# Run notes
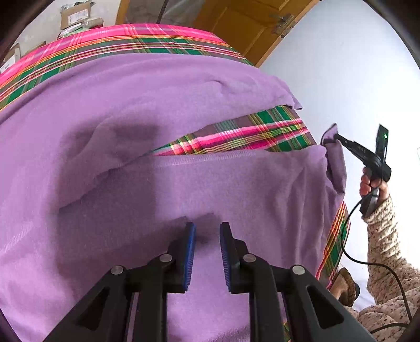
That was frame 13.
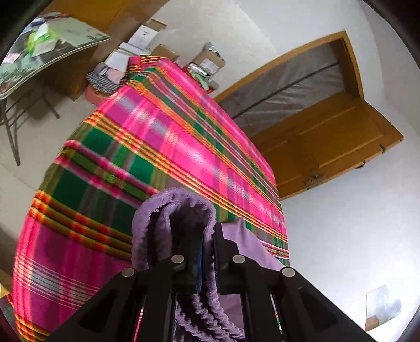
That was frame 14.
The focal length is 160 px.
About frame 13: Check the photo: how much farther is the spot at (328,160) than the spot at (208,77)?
6.1cm.

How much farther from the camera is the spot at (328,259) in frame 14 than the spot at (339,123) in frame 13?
19.6cm.

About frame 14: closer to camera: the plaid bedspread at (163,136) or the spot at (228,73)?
The plaid bedspread at (163,136).

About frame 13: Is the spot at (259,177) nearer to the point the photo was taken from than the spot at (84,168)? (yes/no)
No.

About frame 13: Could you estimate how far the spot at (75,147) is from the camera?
10.9cm.

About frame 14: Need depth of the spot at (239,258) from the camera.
8.3cm.

